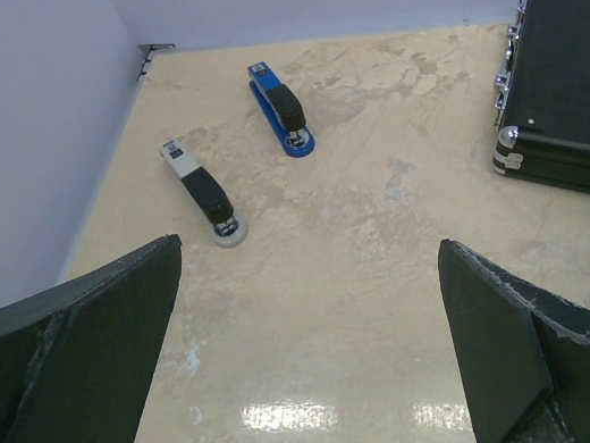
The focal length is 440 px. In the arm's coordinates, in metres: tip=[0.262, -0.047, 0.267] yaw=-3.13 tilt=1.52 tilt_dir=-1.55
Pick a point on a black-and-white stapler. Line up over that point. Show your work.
Black-and-white stapler: at (204, 198)
Spot straight below the gripper: (364, 407)
Offset right in the image ≈ -0.138 m
Offset up in the image ≈ 0.171 m
Image right, in the arm's axes = (cos(yaw), sin(yaw)) = (cos(-3.13), sin(-3.13)) = (-1.000, -0.012)
Image up, in the arm's axes = (-sin(yaw), cos(yaw)) = (0.012, -1.000)
Move = offset right × image right + offset up × image up = -0.138 × (-1.000, -0.012) + 0.171 × (0.012, -1.000) = (0.140, -0.169) m
Target = tip + move = (0.262, -0.047) + (0.140, -0.169) = (0.402, -0.216) m
Distance to move = √(0.140² + (-0.169)²) = 0.219 m
Lined up before moving (within 0.02 m)? 0.219 ≥ 0.02, so no
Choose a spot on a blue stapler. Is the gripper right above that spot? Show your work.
Blue stapler: at (283, 113)
Spot straight below the gripper: (364, 407)
Offset right in the image ≈ -0.070 m
Offset up in the image ≈ 0.277 m
Image right, in the arm's axes = (cos(yaw), sin(yaw)) = (cos(-3.13), sin(-3.13)) = (-1.000, -0.012)
Image up, in the arm's axes = (-sin(yaw), cos(yaw)) = (0.012, -1.000)
Move = offset right × image right + offset up × image up = -0.070 × (-1.000, -0.012) + 0.277 × (0.012, -1.000) = (0.073, -0.276) m
Target = tip + move = (0.262, -0.047) + (0.073, -0.276) = (0.335, -0.323) m
Distance to move = √(0.073² + (-0.276)²) = 0.285 m
Lined up (within 0.02 m)? 0.285 ≥ 0.02, so no
